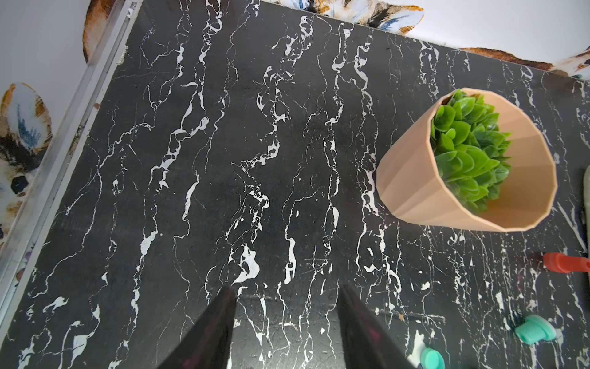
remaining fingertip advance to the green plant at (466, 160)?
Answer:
around 11.0 cm
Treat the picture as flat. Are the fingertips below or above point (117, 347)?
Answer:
above
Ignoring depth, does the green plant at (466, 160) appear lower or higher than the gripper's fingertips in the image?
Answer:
higher
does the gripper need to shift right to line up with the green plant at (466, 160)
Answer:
yes
